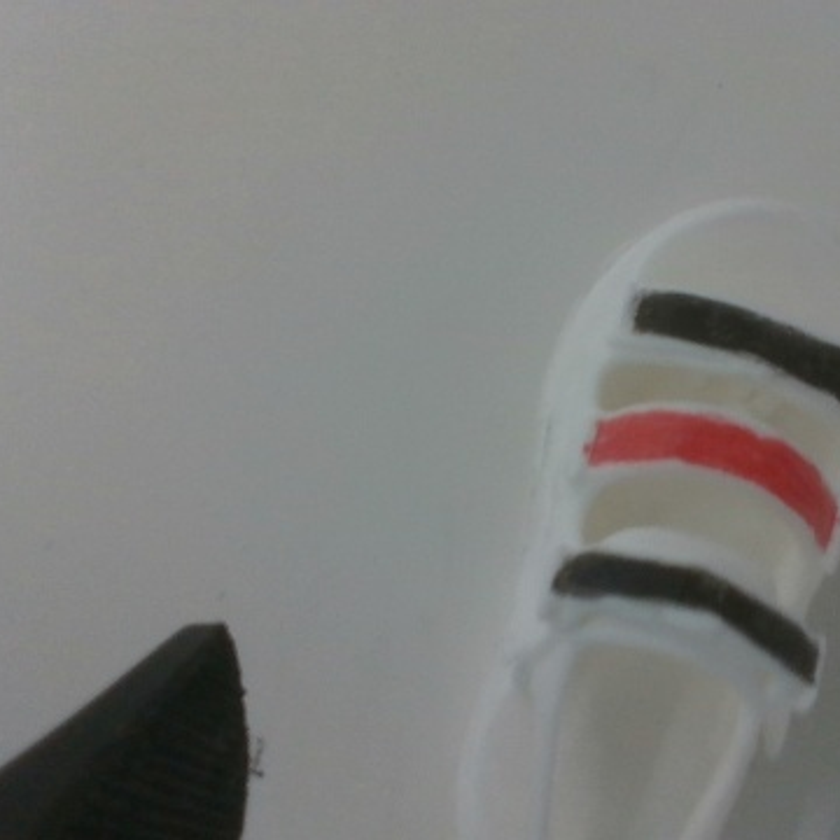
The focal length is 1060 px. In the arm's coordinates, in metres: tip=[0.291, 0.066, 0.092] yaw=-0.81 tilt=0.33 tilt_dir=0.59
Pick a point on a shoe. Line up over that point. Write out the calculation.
Shoe: at (694, 493)
Going straight down, the gripper lands at: (559, 632)
Error right in the image: about 0.020 m
Error up in the image: about 0.018 m
Image right, in the arm's axes = (cos(yaw), sin(yaw)) = (cos(-0.81), sin(-0.81)) = (0.689, -0.724)
Image up, in the arm's axes = (-sin(yaw), cos(yaw)) = (0.724, 0.689)
Move = error right * image right + error up * image up = 0.020 * (0.689, -0.724) + 0.018 * (0.724, 0.689) = (0.027, -0.002) m
New position = tip + move = (0.291, 0.066) + (0.027, -0.002) = (0.318, 0.064) m
Distance to move = sqrt(0.027^2 + (-0.002)^2) = 0.027 m
Already lined up (within 0.02 m)? 0.027 >= 0.02, so no
